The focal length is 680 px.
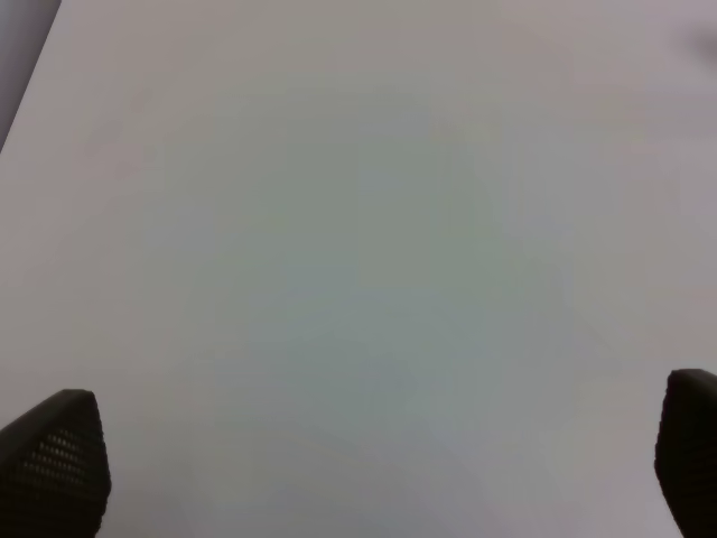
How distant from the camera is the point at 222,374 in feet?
1.267

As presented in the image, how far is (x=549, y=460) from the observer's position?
14.11 inches

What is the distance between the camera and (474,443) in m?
0.364

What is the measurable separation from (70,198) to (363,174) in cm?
19.4

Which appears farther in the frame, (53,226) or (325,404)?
(53,226)

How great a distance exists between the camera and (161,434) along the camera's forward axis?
1.209 ft

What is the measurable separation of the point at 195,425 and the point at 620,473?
0.735ft

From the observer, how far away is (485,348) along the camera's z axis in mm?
393

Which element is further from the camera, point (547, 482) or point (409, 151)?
point (409, 151)

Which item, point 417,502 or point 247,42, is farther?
point 247,42

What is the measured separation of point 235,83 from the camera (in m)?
0.509

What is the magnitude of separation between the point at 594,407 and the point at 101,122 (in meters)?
0.377

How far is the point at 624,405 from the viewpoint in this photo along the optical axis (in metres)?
0.374

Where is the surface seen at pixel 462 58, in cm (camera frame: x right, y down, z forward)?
(7.5, -16.0, 51.9)

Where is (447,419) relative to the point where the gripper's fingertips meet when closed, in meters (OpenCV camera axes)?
(0.042, 0.053, 0.251)

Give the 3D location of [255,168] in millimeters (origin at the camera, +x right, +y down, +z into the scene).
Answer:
(-72, -69, 465)

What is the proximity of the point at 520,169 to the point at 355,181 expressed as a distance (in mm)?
111

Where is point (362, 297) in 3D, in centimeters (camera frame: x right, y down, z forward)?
(0.0, 1.7, 41.1)

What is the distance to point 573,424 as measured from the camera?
368 millimetres

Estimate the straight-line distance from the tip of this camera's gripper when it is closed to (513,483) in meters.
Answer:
0.257

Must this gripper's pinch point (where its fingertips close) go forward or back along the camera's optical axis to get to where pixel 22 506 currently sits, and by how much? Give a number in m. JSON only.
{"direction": "back", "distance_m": 0.026}

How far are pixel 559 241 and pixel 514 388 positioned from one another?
0.346 ft

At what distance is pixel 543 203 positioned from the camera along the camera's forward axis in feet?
1.465

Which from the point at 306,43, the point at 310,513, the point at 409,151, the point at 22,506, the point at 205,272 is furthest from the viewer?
the point at 306,43

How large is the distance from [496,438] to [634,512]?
0.074 metres

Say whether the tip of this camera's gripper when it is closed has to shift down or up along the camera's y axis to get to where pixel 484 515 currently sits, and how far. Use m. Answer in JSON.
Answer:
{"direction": "down", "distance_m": 0.095}

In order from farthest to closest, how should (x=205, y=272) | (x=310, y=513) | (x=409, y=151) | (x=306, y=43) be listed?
(x=306, y=43) → (x=409, y=151) → (x=205, y=272) → (x=310, y=513)
